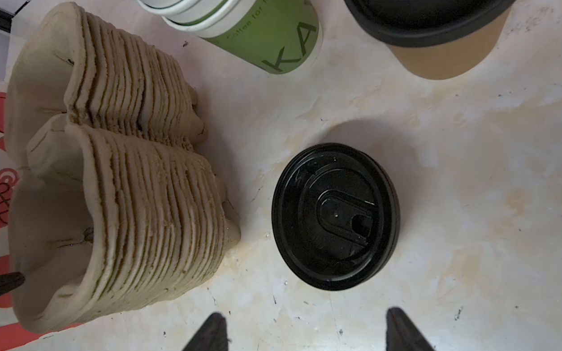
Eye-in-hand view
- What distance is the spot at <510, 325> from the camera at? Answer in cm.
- 17.0 cm
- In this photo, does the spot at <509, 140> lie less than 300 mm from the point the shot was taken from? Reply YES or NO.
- YES
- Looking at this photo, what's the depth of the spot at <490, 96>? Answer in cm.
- 18.5 cm
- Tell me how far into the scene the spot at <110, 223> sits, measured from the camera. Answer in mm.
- 175 mm
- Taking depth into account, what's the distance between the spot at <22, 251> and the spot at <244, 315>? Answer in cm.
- 16.5 cm
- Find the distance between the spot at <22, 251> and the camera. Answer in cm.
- 21.8 cm
